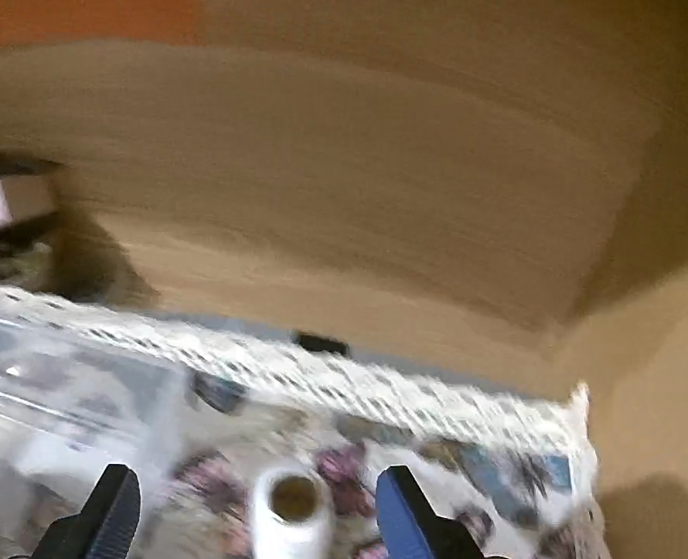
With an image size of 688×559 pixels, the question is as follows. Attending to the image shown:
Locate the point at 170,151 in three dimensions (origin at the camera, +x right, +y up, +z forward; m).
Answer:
(-0.121, 0.097, 0.324)

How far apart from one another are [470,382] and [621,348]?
0.369 ft

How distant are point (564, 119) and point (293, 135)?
18.9 centimetres

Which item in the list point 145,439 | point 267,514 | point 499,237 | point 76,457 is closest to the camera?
point 267,514

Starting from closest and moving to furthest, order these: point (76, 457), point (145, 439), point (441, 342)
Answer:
point (76, 457)
point (145, 439)
point (441, 342)

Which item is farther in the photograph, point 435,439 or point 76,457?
point 435,439

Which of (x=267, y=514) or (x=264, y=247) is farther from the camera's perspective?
(x=264, y=247)

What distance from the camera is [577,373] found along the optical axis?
329mm

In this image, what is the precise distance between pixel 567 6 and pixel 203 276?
0.34 m

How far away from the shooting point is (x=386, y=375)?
314 mm

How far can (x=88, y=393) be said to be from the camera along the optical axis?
0.26 metres

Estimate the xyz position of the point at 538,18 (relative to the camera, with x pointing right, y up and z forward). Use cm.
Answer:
(13.3, 17.3, 26.2)

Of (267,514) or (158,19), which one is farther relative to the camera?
(158,19)

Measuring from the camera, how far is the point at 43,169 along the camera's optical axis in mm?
323

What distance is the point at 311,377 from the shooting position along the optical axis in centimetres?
30.8

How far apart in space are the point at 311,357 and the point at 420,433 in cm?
8.9

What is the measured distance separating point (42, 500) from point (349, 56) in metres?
0.32

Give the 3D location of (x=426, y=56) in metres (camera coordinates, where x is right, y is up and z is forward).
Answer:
(0.058, 0.145, 0.285)

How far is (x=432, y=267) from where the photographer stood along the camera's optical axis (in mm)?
363

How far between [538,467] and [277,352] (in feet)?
0.65

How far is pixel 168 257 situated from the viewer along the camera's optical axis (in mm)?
367

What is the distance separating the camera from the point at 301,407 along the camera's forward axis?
0.974ft

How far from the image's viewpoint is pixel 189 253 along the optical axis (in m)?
0.37
